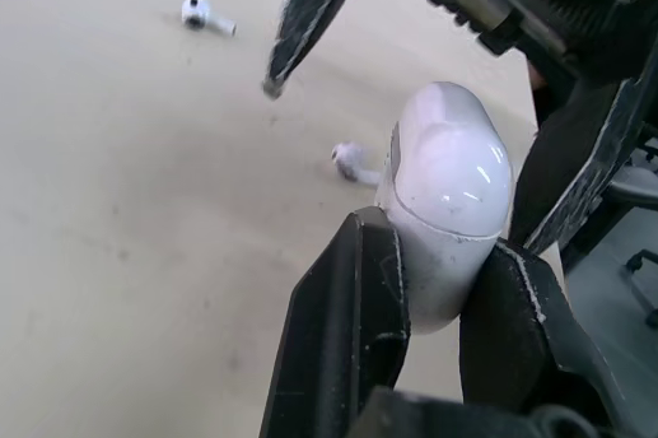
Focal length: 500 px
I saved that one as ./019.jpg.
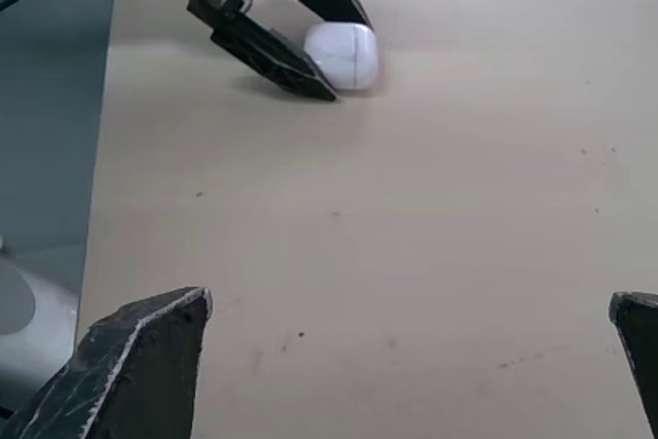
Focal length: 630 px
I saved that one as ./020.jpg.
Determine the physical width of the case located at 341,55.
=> Just about 39 millimeters.
